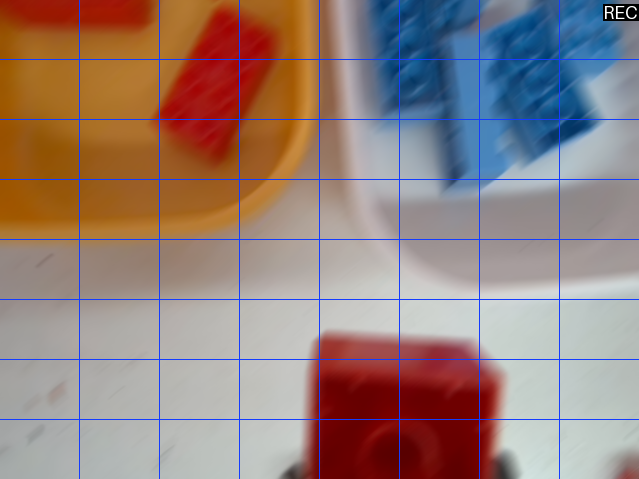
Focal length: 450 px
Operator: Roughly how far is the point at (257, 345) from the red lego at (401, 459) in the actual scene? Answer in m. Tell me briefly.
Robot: About 0.154 m.
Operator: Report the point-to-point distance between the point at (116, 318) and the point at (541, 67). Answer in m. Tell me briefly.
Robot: Roughly 0.237 m in a straight line.
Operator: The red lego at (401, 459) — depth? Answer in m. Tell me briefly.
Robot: Depth: 0.076 m.
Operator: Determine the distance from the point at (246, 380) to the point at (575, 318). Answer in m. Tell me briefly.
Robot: Approximately 0.170 m.
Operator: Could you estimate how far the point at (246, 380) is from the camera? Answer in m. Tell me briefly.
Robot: Roughly 0.221 m from the viewpoint.
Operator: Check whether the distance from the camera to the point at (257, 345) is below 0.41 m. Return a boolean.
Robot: true
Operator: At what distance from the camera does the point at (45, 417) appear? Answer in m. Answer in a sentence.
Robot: It's roughly 0.221 m from the lens.
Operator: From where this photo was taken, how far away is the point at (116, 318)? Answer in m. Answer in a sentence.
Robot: It's about 0.225 m away.
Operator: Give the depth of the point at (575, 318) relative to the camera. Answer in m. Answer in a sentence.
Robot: The point at (575, 318) sits about 0.224 m away.
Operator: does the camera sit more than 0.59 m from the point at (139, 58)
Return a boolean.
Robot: false
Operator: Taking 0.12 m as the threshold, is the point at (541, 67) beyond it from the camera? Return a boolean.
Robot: true
